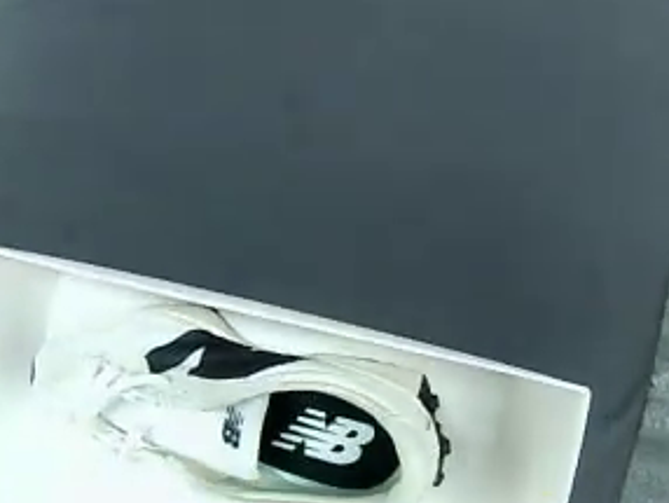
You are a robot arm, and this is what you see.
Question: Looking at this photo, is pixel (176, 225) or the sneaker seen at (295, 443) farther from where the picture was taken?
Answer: pixel (176, 225)

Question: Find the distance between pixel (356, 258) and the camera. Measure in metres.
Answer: 0.347

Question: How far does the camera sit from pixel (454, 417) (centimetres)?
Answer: 31.6

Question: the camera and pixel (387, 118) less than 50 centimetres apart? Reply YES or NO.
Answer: YES

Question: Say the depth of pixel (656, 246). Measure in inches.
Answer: 12.8

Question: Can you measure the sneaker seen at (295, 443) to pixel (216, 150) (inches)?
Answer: 8.9

